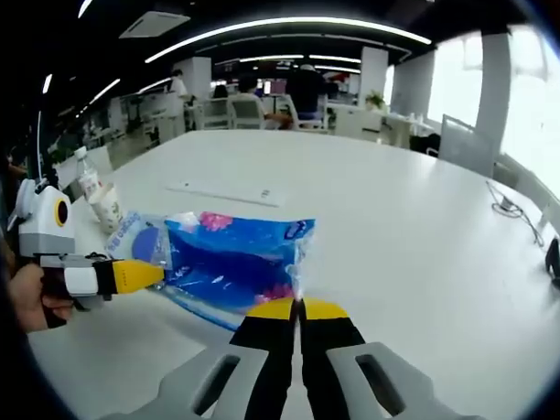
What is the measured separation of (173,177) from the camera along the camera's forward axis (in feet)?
1.53

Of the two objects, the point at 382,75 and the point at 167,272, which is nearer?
the point at 167,272

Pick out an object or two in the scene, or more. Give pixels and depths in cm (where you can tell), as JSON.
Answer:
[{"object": "water bottle", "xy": [87, 177]}, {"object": "white power strip", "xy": [225, 193], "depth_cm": 38.4}, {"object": "paper cup", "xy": [106, 207]}]

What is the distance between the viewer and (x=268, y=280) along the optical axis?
0.417ft

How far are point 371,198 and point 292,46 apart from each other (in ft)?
18.86

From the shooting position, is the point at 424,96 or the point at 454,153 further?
the point at 424,96

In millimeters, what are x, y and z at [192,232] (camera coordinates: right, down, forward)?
(-78, 20, 160)

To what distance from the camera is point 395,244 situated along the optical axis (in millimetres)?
256

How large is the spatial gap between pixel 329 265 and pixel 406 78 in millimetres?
5683

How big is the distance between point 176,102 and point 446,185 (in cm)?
373.6

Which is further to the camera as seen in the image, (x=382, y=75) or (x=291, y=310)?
(x=382, y=75)

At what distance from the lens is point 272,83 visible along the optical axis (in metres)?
2.71

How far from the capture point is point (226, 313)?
0.404 feet

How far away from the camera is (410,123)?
2163 millimetres

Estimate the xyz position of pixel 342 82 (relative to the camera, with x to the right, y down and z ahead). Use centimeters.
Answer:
(168.6, -358.0, 437.8)

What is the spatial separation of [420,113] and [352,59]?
2.52m

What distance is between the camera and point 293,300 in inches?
4.03

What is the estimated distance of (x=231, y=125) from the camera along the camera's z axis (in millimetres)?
2478
